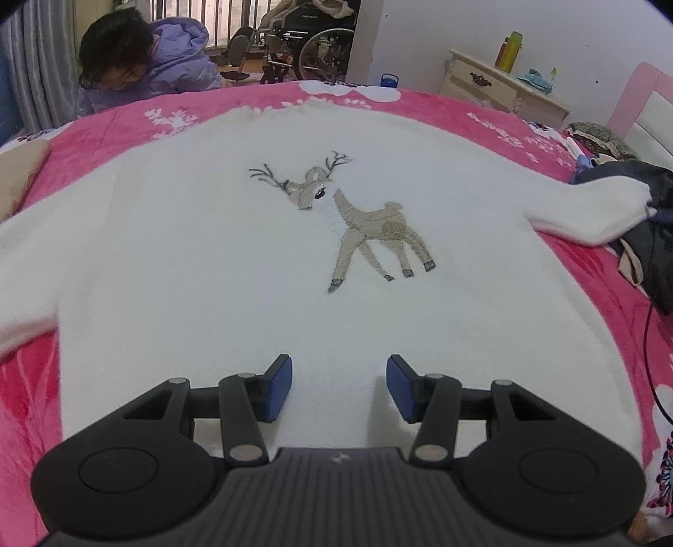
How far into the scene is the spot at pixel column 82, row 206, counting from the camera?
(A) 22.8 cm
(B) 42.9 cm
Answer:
(A)
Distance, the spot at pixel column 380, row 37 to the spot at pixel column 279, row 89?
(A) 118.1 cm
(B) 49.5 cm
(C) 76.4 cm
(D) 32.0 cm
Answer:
(A)
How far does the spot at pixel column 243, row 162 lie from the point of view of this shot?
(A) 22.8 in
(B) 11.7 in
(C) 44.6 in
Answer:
(B)
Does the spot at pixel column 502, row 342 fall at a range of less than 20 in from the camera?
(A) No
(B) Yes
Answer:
(B)
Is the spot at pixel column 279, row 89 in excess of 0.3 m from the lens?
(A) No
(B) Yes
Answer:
(B)
